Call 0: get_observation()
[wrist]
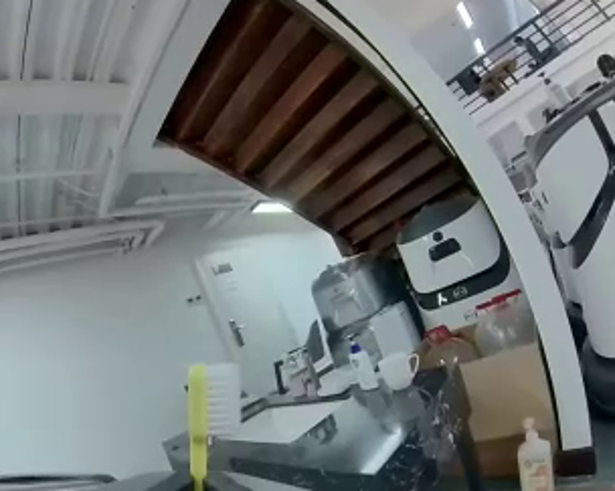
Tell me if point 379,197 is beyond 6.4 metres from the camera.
no

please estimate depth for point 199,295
3.34 metres.

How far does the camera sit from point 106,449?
The depth is 1.81 metres.

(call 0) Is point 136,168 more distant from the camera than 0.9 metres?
yes

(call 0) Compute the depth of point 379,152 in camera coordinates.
Estimated at 2.54 metres.

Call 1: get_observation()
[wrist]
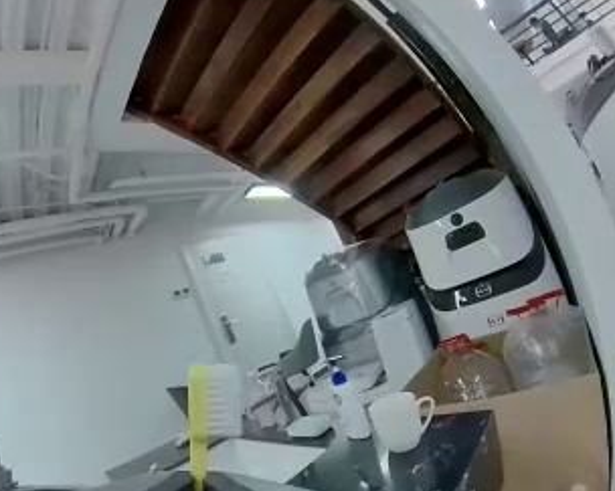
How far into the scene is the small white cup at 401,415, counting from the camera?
The small white cup at 401,415 sits about 0.47 metres away.

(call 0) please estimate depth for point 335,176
Somewhere near 2.74 metres.

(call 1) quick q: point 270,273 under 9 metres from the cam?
yes

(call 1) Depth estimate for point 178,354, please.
About 2.62 metres.

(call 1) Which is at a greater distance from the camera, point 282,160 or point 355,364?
Probably point 282,160.

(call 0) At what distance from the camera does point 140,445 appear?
2.04 metres from the camera.

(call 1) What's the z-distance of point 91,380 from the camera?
1.93 metres, roughly.

